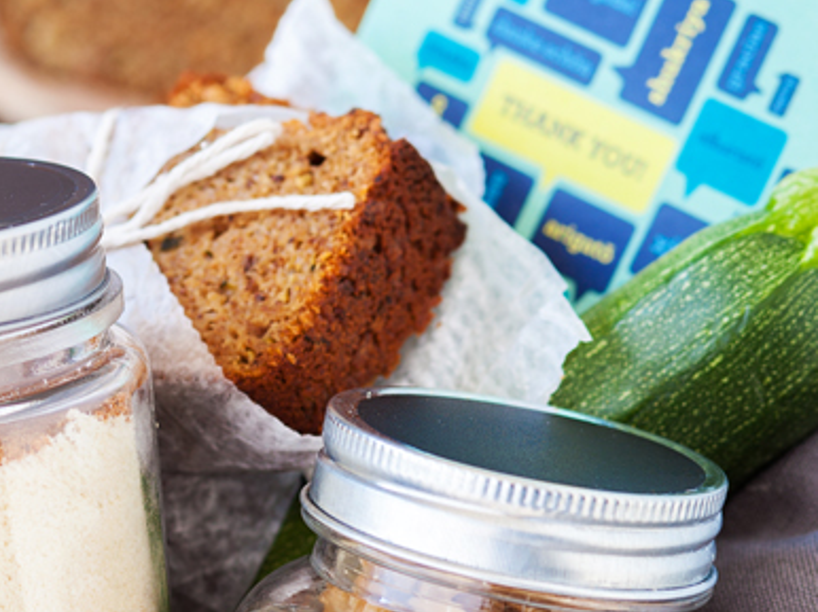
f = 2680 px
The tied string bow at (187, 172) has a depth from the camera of 501 millimetres.
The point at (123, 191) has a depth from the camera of 517 millimetres.
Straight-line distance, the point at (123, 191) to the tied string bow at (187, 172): 21 millimetres.
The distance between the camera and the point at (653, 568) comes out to 434 millimetres.
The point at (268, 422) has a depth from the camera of 488 millimetres.
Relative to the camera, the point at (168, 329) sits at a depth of 494 millimetres.
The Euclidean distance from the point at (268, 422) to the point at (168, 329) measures 26 millimetres.
